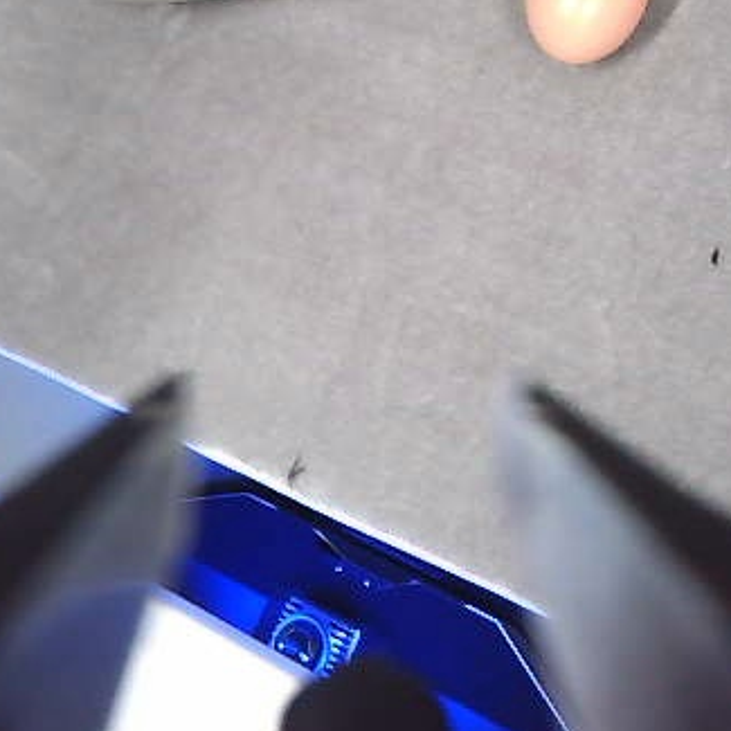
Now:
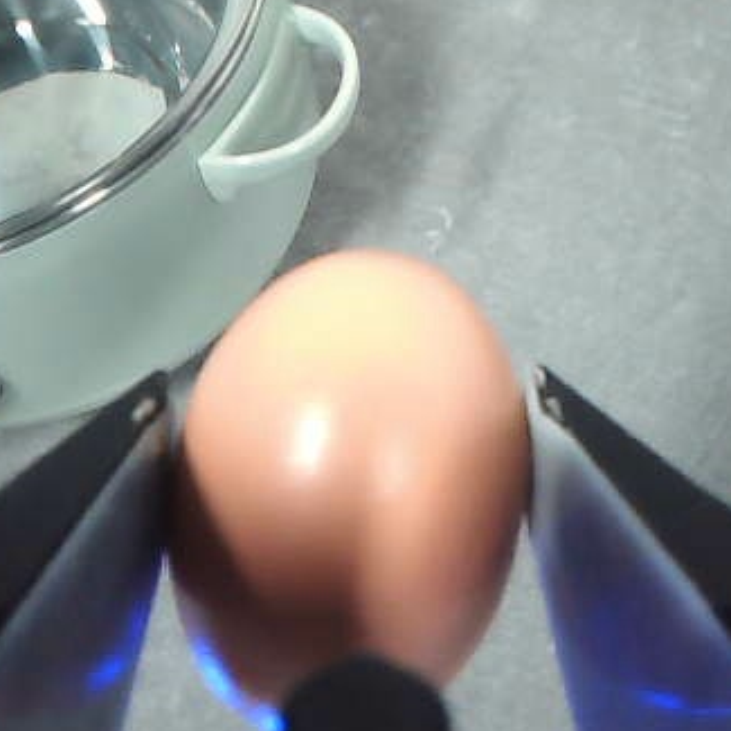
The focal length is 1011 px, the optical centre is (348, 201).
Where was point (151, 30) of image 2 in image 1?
out of view
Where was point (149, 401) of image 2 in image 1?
on the gripper
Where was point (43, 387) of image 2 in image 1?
out of view
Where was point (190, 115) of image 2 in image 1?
out of view
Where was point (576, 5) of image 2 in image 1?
out of view
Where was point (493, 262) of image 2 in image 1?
out of view
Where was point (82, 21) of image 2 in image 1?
out of view
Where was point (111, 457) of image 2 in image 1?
on the gripper
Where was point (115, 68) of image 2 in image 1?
out of view
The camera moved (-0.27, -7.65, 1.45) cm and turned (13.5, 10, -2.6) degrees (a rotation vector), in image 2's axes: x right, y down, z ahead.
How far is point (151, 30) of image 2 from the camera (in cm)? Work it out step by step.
In image 1: out of view, so can't triangulate
Estimated depth ~ 44.8 cm
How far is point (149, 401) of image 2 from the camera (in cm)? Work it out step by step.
In image 1: it moves with the camera, so can't triangulate
Estimated depth ~ 11.7 cm
